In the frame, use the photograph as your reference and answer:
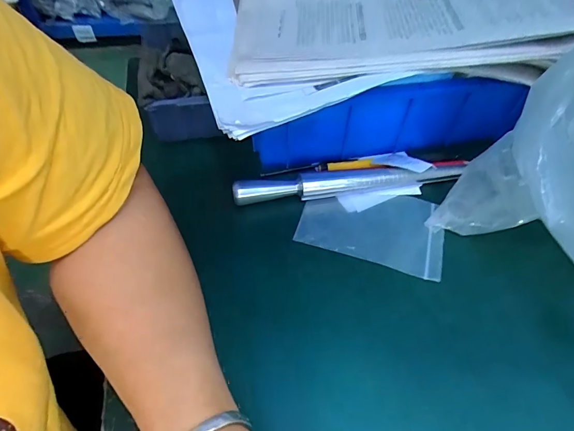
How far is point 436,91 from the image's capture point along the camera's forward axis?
322 mm

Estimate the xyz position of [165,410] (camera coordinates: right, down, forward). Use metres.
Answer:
(-0.062, 0.099, 0.191)

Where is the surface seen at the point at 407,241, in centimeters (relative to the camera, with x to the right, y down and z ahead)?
(10.3, 2.2, 32.4)

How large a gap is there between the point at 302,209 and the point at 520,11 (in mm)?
228

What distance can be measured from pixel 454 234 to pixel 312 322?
148mm

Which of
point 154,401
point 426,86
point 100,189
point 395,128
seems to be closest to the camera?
point 154,401

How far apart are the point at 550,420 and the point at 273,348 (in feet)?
0.610

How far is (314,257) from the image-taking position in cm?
31.3

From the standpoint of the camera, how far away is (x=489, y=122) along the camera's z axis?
355 millimetres

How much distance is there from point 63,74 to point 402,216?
0.891ft

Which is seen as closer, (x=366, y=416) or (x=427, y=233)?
(x=366, y=416)

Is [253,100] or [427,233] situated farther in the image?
[427,233]

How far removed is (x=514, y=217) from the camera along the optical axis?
0.293 metres

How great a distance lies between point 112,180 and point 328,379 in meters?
0.192

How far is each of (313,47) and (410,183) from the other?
0.493 ft

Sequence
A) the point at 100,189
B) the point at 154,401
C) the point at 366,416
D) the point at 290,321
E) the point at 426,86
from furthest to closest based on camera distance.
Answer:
the point at 426,86 → the point at 290,321 → the point at 366,416 → the point at 100,189 → the point at 154,401

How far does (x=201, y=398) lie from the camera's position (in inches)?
7.85

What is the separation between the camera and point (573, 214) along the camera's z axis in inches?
8.34

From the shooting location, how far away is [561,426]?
0.242 metres

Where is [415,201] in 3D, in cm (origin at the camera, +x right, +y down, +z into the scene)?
(11.8, -1.3, 34.5)

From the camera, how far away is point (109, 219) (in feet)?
0.780

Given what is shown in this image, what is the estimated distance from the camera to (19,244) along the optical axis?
0.673ft

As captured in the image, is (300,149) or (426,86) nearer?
(426,86)
